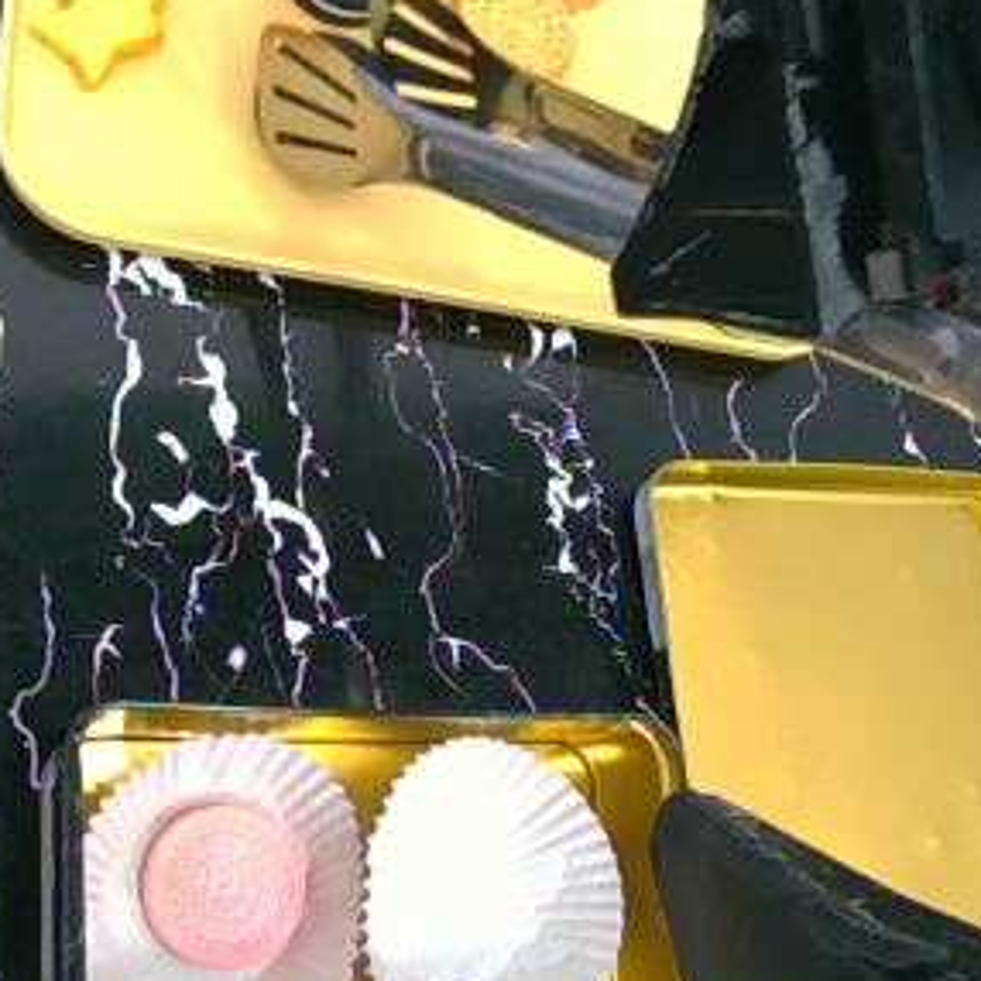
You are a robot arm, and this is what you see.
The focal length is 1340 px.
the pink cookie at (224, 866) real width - 4.3 cm
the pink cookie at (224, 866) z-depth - 35.9 cm
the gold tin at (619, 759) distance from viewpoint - 38.7 cm
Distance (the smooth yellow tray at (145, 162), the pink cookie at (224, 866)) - 22.3 cm
